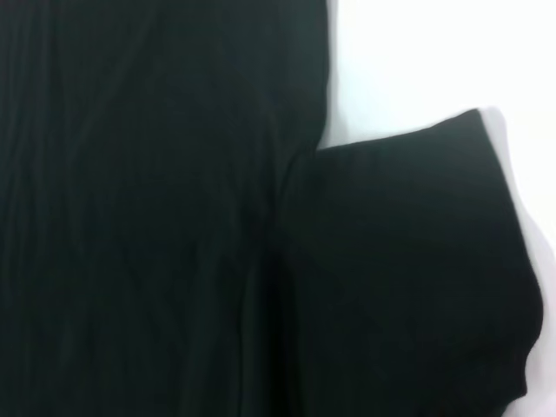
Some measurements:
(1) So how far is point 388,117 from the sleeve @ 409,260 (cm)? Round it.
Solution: around 7 cm
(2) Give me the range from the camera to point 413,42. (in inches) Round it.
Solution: around 10 in
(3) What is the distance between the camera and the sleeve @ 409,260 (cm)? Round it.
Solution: around 22 cm
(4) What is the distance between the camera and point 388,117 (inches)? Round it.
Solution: around 9 in
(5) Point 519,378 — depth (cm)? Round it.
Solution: around 19 cm
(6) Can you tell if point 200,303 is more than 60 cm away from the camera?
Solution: nope
